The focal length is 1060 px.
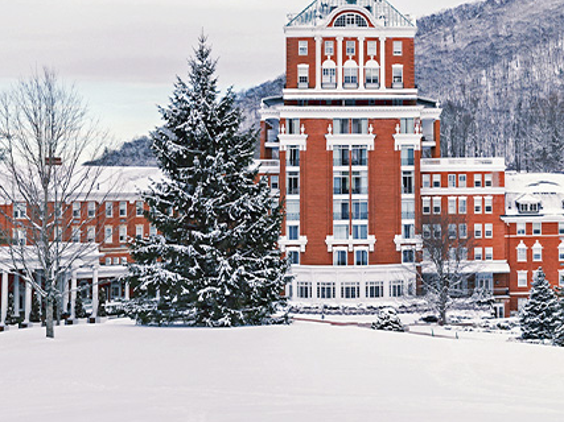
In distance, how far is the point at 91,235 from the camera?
7782cm

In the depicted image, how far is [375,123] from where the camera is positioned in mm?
68969

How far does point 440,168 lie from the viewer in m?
73.2

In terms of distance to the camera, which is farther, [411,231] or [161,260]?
[411,231]

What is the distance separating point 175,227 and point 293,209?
3611 centimetres

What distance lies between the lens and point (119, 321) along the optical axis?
51.4 meters

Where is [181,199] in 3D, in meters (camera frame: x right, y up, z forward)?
(-3.13, 0.38, 34.37)

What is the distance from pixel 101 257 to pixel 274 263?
3218cm

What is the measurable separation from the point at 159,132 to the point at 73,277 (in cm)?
1935

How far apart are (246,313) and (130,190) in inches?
1797

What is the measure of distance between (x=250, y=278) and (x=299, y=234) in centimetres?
3608

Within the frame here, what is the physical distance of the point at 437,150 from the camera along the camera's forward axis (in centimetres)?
7666

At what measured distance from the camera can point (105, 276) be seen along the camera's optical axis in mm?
74579

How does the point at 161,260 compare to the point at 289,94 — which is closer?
the point at 161,260

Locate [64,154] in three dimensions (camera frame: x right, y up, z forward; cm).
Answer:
(-635, 169, 3224)

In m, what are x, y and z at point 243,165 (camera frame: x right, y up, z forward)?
(-1.22, 1.49, 34.99)

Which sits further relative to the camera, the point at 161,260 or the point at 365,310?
the point at 365,310

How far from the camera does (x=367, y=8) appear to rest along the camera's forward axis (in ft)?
226

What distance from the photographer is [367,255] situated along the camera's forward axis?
70.0 metres

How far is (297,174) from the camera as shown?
70.5 metres

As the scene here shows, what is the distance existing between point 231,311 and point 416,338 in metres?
11.5
